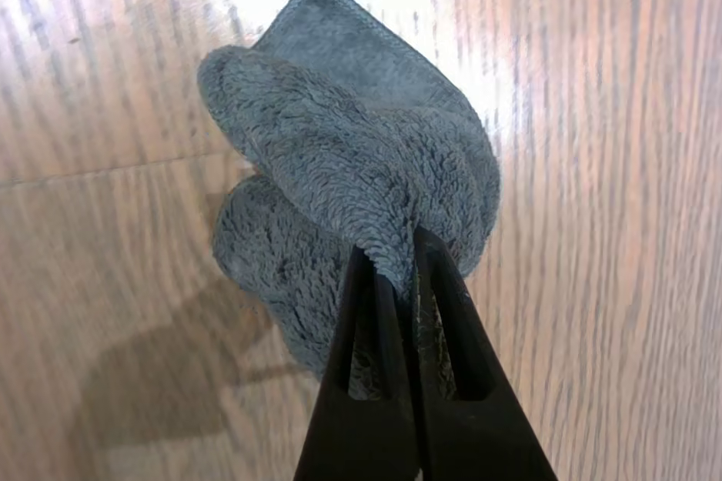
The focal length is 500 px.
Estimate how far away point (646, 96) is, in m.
0.239
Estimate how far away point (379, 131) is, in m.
0.156
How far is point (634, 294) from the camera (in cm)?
26.8
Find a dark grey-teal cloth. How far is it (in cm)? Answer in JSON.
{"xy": [354, 125], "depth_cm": 15.6}
